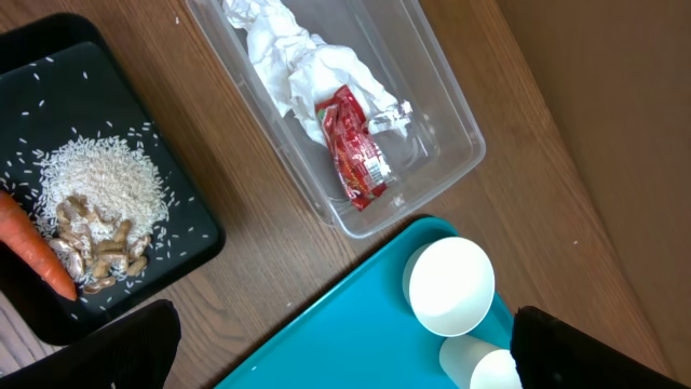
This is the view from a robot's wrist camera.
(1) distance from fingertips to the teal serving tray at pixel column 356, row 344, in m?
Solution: 0.377
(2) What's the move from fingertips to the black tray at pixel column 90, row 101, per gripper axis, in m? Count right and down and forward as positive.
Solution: -0.264, -0.002, 0.292
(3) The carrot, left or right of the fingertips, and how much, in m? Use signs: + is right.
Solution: -0.306
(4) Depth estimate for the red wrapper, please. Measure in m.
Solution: 0.414
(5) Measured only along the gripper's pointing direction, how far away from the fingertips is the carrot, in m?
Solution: 0.204
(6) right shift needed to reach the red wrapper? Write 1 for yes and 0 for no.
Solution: 1
